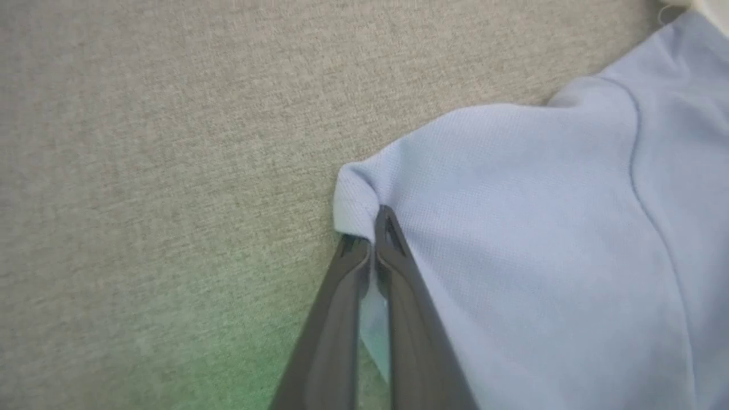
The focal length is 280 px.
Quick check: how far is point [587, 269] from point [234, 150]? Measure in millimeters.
159 mm.
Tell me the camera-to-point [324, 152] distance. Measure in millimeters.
109 mm.
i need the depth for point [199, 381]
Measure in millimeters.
94 mm.
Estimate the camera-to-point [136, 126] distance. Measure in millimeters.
106 mm.
